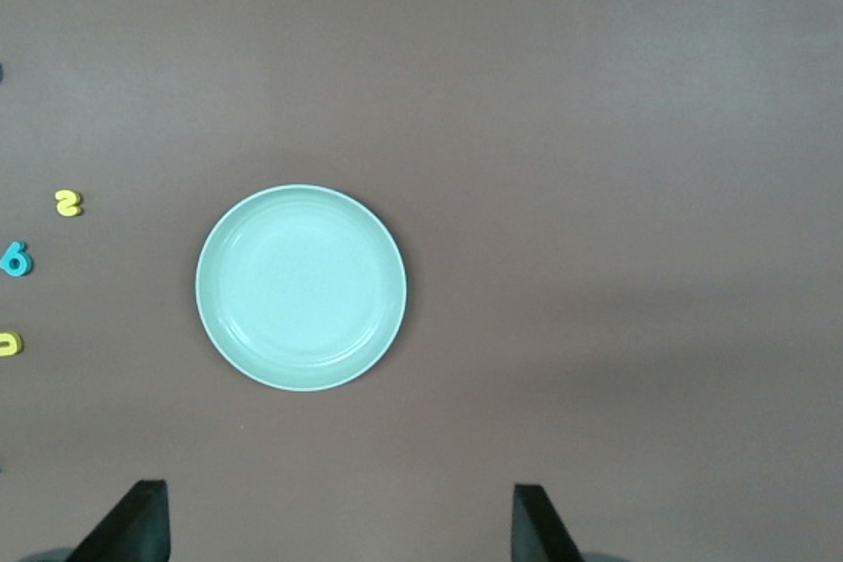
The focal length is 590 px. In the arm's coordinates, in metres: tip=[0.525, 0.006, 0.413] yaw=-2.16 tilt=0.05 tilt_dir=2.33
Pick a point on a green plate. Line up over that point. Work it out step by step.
Green plate: at (301, 287)
Spot straight below the gripper: (373, 278)
Gap right in the image ≈ -0.071 m
Gap up in the image ≈ -0.009 m
Image right, in the arm's axes = (cos(yaw), sin(yaw)) = (cos(-2.16), sin(-2.16)) = (-0.556, -0.831)
Image up, in the arm's axes = (-sin(yaw), cos(yaw)) = (0.831, -0.556)
Move = gap right × image right + gap up × image up = -0.071 × (-0.556, -0.831) + (-0.009) × (0.831, -0.556) = (0.032, 0.064) m
New position = tip + move = (0.525, 0.006) + (0.032, 0.064) = (0.557, 0.070) m
Distance to move = √(0.032² + 0.064²) = 0.072 m
Already lined up (within 0.02 m)? 0.072 ≥ 0.02, so no
